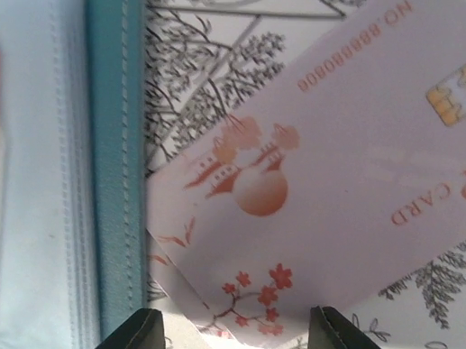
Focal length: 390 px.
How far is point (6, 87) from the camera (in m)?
0.091
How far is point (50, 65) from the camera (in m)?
0.088
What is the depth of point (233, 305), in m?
0.100
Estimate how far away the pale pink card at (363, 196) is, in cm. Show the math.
True span ≈ 5.5 cm
Edges: (279, 75), (415, 269)
Apparent span = √((415 - 279)² + (269 - 75)²) = 237 px
Depth = focal length · true span / apparent span = 390 · 5.5 / 237 = 9.1 cm
